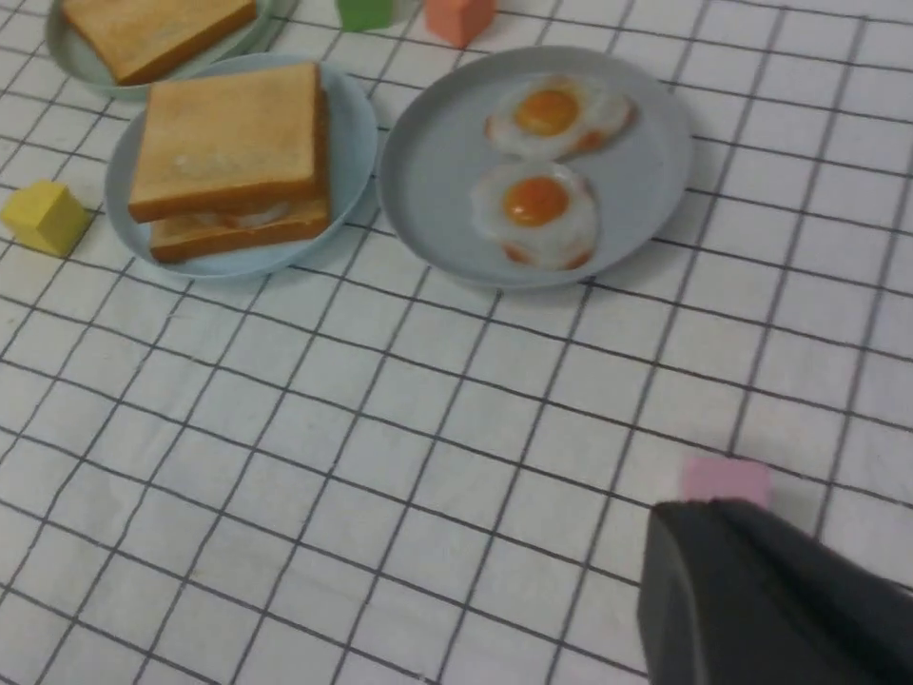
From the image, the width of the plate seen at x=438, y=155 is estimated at 187 millimeters.
